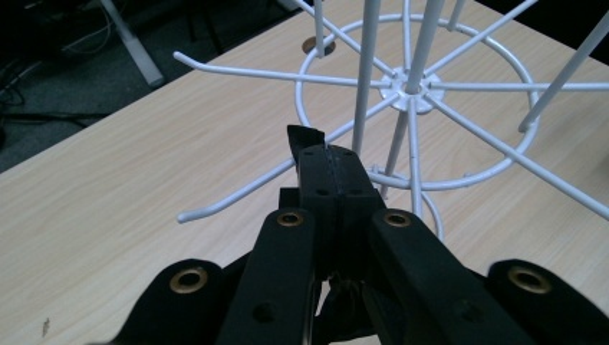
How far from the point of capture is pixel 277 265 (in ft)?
0.200

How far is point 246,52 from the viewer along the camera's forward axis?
0.468m

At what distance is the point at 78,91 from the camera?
1408mm

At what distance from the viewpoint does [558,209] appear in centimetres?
31.1

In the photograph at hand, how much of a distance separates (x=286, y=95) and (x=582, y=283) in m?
0.366

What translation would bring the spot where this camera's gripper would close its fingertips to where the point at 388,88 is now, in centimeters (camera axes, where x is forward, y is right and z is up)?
(2.7, 2.7, 3.9)

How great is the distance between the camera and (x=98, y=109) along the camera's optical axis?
4.402ft

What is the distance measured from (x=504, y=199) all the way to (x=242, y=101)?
0.330m

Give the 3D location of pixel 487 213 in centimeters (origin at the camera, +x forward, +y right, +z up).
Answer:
(31.5, 18.6, -4.1)

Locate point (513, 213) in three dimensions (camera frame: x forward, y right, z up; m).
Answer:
(0.313, 0.211, -0.041)

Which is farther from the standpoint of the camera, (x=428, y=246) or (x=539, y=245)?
(x=539, y=245)

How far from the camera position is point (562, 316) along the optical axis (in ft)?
0.168

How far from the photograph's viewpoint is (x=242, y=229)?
32.6cm

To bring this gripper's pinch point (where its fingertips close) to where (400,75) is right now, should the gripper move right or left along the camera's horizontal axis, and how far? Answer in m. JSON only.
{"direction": "right", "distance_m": 0.033}

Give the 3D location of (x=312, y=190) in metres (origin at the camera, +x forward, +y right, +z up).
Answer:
(0.089, 0.002, -0.005)

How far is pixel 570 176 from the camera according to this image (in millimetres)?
329

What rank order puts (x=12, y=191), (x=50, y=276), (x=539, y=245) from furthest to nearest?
(x=12, y=191) → (x=50, y=276) → (x=539, y=245)

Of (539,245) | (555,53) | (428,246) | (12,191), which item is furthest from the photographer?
(555,53)

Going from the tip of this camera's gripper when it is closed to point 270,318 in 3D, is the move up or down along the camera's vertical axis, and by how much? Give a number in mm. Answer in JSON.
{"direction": "down", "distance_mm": 22}

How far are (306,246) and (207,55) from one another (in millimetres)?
1552

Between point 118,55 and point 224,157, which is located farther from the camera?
point 118,55

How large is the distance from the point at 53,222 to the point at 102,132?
12.5cm

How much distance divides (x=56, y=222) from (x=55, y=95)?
4.654 feet

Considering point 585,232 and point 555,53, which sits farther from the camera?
point 555,53

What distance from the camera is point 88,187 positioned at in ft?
1.203

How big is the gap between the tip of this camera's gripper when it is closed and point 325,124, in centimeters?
28.3

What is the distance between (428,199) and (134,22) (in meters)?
1.827
